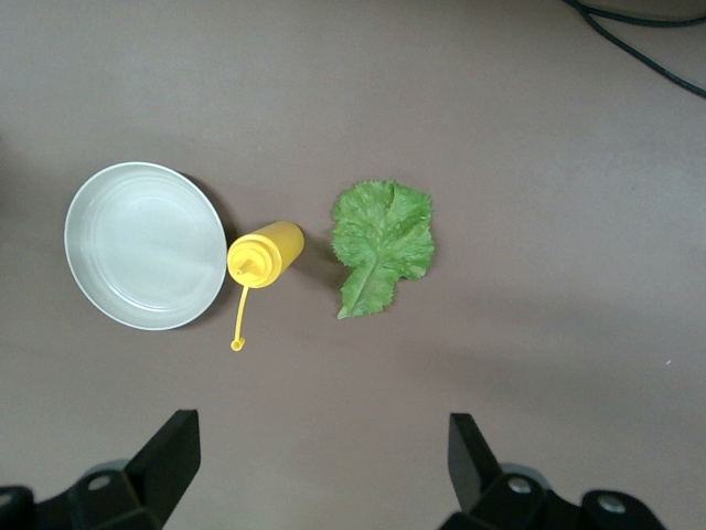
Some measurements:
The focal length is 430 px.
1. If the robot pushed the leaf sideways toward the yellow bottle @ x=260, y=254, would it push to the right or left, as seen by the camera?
Left
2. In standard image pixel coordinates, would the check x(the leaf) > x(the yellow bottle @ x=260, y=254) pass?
Yes
